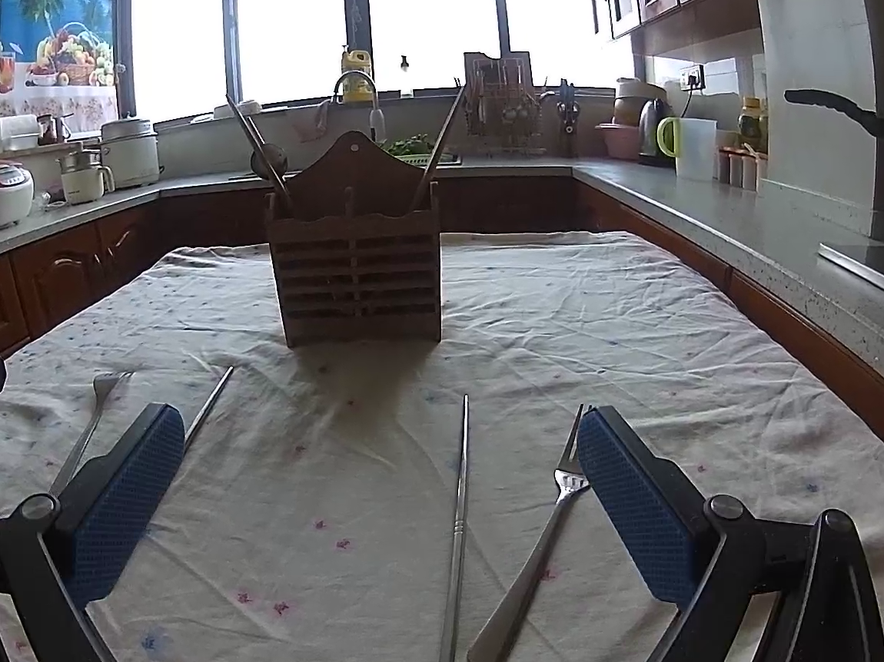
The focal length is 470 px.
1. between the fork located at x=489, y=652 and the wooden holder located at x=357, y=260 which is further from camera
In this photo, of the fork located at x=489, y=652 and the wooden holder located at x=357, y=260, the more distant one is the wooden holder.
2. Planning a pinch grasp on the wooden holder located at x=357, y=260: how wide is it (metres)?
Edge to edge, the wooden holder located at x=357, y=260 spans 0.143 metres.
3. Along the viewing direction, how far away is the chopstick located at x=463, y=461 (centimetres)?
Measured from the camera, the chopstick located at x=463, y=461 is 25.5 centimetres away.
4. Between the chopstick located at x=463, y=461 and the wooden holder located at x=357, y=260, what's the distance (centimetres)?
The straight-line distance between the chopstick located at x=463, y=461 and the wooden holder located at x=357, y=260 is 19.9 centimetres.
